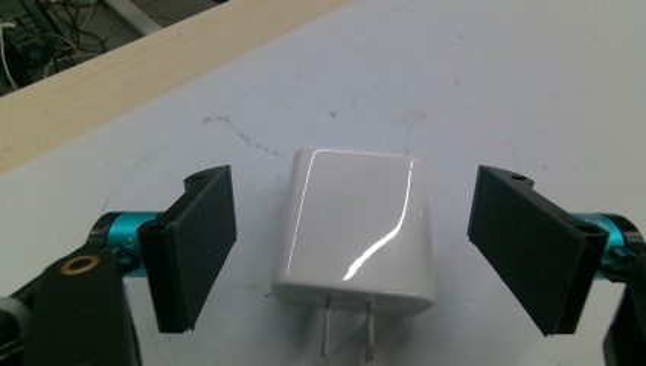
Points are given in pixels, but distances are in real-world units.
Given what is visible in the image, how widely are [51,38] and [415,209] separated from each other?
139.1cm

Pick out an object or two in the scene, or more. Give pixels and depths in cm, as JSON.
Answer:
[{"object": "glossy white two-prong charger block", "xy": [354, 229], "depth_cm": 10.3}]

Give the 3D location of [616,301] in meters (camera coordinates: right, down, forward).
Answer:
(0.099, 0.040, 0.110)

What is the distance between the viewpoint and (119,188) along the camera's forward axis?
0.132 m

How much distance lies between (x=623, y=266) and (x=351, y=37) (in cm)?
16.7

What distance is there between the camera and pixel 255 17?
0.204 metres

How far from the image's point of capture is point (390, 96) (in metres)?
0.165

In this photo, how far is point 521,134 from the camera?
15.3 cm

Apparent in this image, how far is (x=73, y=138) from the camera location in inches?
5.83

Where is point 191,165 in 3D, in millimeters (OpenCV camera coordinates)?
(-55, -7, 139)

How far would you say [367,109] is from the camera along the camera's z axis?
0.159 metres

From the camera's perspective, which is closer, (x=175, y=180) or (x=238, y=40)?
(x=175, y=180)

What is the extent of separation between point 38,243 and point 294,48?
14.7cm

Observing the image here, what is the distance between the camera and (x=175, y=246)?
6.5 centimetres

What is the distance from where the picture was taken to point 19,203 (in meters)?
0.129

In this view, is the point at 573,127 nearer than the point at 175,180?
No

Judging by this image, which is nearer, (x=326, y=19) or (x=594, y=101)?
(x=594, y=101)

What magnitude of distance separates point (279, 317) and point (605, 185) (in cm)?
14.4
